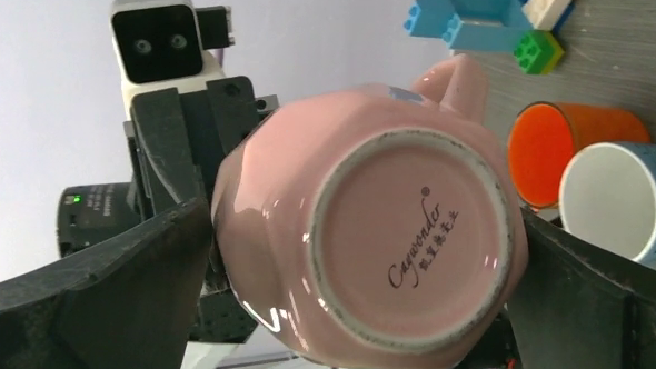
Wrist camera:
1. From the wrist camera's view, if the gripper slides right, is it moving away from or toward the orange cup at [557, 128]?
toward
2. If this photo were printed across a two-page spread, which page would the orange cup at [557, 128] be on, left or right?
right
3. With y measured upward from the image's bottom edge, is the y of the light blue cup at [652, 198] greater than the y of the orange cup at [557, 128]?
no
